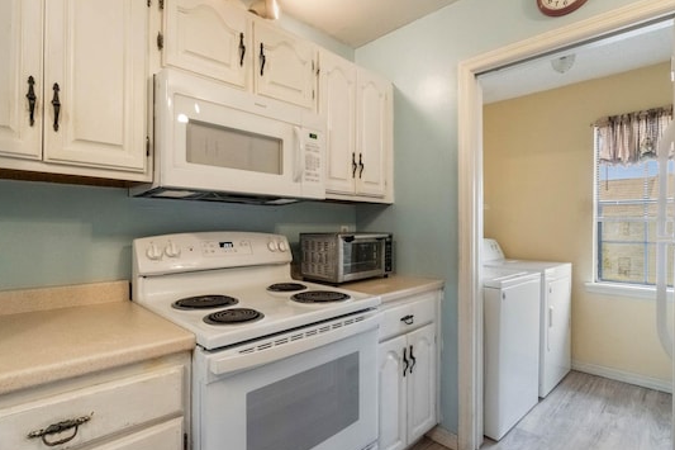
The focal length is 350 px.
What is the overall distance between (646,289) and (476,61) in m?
2.47

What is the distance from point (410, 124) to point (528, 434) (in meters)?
2.03

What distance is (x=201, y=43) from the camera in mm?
1425

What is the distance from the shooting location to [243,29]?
1.56m

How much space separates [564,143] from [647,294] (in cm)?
142

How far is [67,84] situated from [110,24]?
273mm

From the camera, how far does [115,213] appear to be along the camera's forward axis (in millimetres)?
1460

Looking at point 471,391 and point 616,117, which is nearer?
point 471,391

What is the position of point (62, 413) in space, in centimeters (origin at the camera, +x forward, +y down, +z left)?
(80, 46, 66)

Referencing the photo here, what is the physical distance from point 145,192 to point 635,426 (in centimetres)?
313

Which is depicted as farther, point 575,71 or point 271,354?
point 575,71

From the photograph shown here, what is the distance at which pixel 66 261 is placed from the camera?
4.33ft

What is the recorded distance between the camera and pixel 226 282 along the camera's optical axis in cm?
165

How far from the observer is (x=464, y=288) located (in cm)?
199

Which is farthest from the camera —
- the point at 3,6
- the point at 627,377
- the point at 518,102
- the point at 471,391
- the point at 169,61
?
the point at 518,102

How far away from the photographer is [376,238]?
2.11 meters

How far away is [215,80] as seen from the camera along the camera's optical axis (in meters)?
1.47

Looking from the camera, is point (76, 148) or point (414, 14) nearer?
point (76, 148)

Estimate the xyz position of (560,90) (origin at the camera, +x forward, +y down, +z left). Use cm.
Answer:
(343, -125, -207)

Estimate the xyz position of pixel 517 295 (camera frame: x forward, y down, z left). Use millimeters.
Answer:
(2299, 451, -1130)

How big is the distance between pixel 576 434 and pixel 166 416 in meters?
2.41

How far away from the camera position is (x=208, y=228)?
175cm

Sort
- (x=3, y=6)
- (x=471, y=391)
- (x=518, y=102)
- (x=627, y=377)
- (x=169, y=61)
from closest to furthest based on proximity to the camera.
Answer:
(x=3, y=6) → (x=169, y=61) → (x=471, y=391) → (x=627, y=377) → (x=518, y=102)
